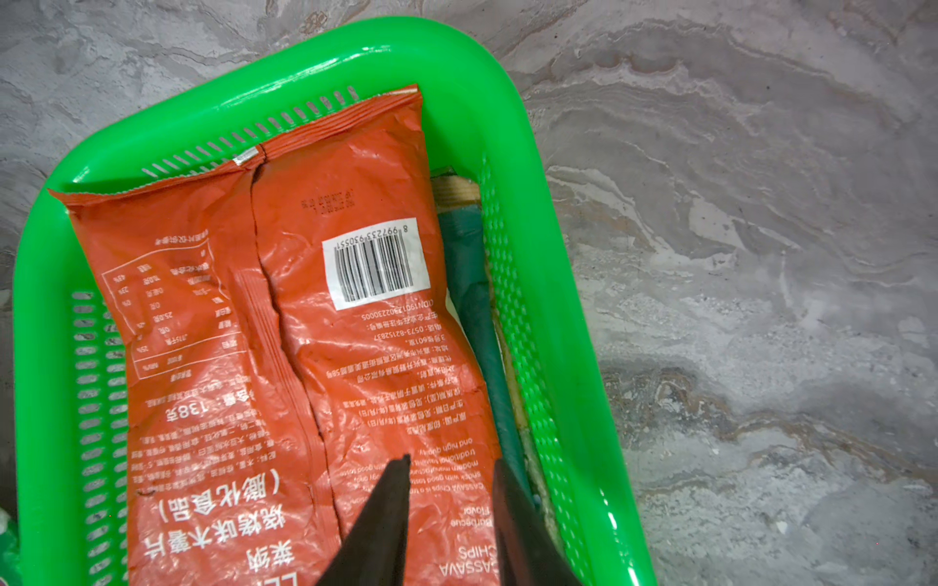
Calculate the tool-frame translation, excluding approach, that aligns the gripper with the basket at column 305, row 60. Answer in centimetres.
To line the gripper up with the basket at column 305, row 60 in its own frame, it should move 6.8 cm left and 10.8 cm up.
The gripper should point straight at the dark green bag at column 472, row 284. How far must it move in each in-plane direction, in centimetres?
Move the gripper 1.0 cm right and 1.1 cm up.
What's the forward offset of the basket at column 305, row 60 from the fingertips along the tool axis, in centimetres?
11.4 cm in the pointing direction.
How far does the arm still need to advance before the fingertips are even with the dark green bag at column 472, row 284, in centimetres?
Approx. 9.5 cm.
